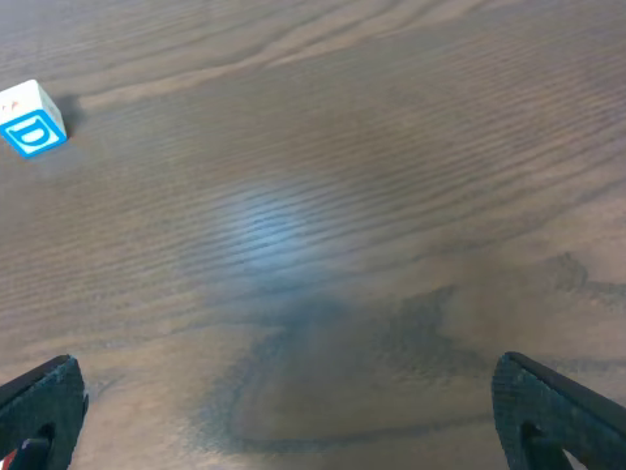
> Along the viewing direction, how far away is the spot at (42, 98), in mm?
247mm.
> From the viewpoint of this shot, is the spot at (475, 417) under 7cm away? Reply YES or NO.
NO.
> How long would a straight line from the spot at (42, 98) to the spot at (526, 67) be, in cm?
29.7cm.
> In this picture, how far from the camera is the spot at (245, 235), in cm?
22.0cm.
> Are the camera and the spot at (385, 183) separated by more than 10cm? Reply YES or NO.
YES.
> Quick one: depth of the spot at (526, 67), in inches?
10.4in.
